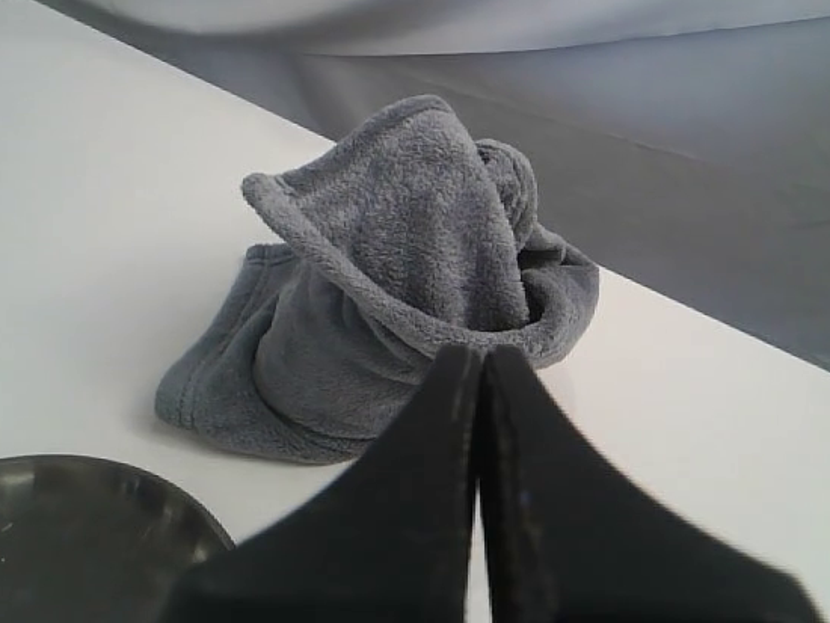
Can you tell me the distance from the gripper's fingers to the towel at [390, 278] (centimetres)? -> 26 cm
